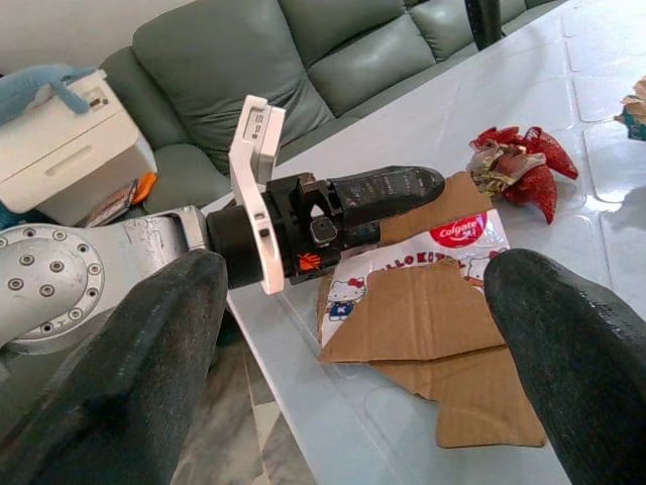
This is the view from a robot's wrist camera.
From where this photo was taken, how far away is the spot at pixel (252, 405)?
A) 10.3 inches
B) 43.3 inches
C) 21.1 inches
B

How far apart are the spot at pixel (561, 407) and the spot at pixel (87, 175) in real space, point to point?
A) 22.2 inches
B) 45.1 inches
B

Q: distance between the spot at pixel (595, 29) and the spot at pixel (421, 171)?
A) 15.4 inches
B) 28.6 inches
A

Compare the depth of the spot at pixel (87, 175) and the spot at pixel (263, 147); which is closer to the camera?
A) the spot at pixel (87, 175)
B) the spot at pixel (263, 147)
B

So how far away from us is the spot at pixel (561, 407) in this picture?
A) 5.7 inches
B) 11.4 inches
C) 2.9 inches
C

